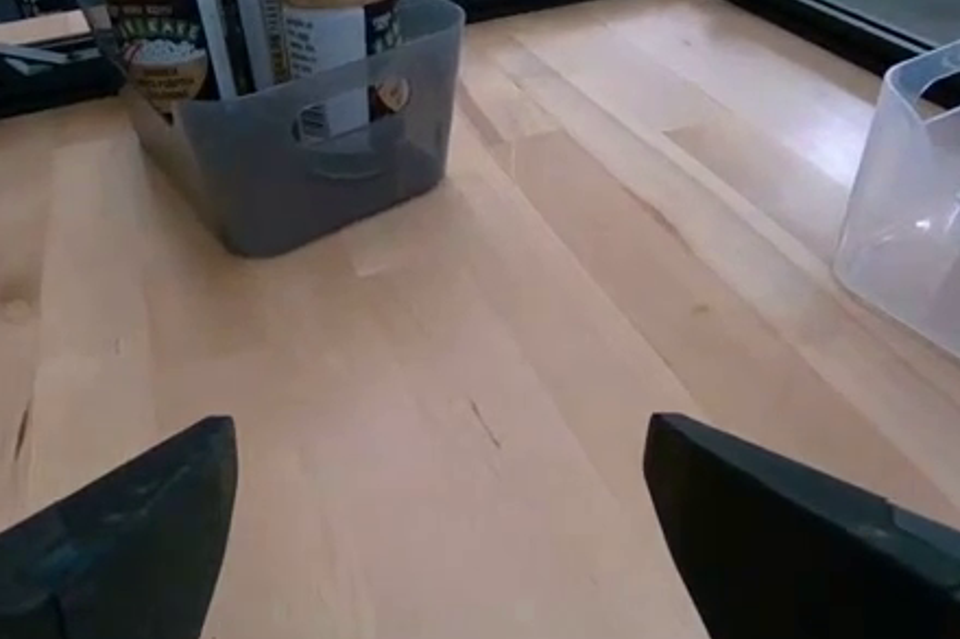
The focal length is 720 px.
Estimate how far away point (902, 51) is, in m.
0.396
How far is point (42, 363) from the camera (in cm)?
29.7
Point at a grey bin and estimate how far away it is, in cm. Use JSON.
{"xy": [276, 190], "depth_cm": 31.7}
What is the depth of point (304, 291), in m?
0.316
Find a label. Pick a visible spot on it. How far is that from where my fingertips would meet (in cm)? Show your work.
Where the fingertips would meet: at (446, 454), depth: about 10.9 cm
Label: at (169, 25), depth: about 34.0 cm
Forward = object depth - fingertip depth = 34.0 - 10.9 = 23.1 cm
Right of the fingertips: about -11.0 cm
Down from the fingertips: about -16.6 cm
Total distance = sqrt(forward^2 + right^2 + down^2) = sqrt(23.1^2 + (-11.0)^2 + (-16.6)^2) = 30.5 cm
